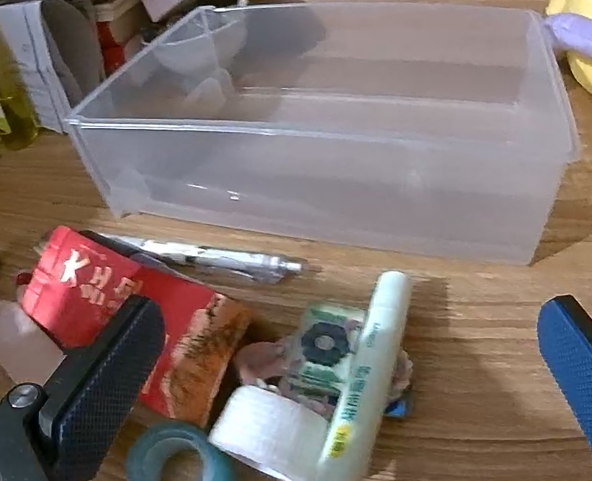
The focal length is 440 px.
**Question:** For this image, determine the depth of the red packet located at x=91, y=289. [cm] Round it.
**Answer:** 20 cm from the camera.

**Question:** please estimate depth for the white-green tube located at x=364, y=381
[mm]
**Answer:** It's about 149 mm away.

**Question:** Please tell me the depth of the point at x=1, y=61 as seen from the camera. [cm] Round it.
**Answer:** 33 cm from the camera.

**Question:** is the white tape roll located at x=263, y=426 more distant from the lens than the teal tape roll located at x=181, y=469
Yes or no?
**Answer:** No.

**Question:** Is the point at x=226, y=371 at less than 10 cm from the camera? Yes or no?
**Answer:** No.

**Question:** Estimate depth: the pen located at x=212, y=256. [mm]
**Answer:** About 232 mm from the camera.

